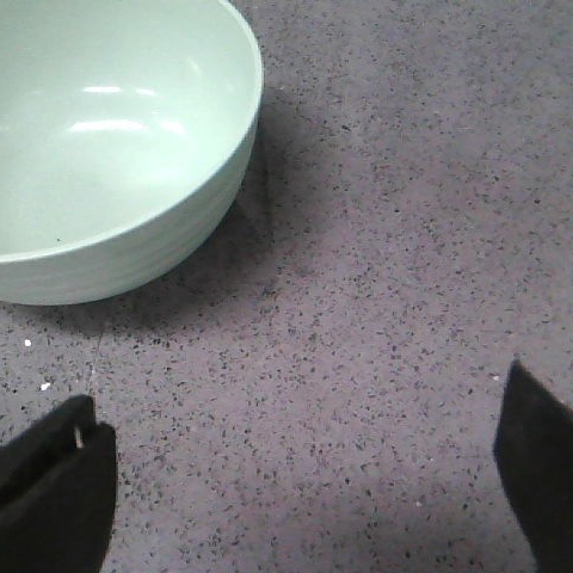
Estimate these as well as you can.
| the bowl at 85,128 alignment move from the gripper's centerline (metres; use signs: + is right and down) | (-0.13, -0.03) |
| the bowl at 85,128 approach depth from fingertips (metres) | 0.26 |
